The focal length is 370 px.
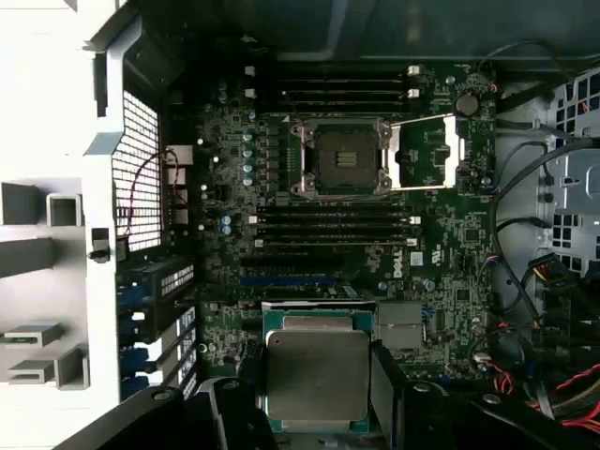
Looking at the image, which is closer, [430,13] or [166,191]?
[430,13]

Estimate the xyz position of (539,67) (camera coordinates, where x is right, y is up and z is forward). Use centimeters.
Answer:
(23.3, 15.9, 35.5)

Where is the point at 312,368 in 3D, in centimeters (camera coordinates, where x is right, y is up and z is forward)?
(0.6, -5.6, 15.3)

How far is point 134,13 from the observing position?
0.696 ft

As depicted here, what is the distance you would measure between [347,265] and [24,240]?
0.299 metres

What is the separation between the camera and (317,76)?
349 mm

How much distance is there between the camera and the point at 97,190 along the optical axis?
0.202 metres

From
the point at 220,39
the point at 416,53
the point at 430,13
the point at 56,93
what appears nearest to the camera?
the point at 430,13

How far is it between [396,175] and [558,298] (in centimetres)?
16.6

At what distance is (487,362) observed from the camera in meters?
0.354

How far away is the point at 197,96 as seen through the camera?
35.1 cm

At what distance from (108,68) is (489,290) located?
1.199ft

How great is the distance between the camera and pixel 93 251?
0.666ft

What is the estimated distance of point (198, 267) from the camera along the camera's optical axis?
1.173 feet

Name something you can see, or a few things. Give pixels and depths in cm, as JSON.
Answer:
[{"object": "cpu", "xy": [317, 376], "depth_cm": 15.3}, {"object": "socket", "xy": [340, 158], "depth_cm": 35.2}]

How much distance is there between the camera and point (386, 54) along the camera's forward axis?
1.112 ft

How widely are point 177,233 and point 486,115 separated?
31.3 centimetres

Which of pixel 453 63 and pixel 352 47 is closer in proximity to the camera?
pixel 352 47
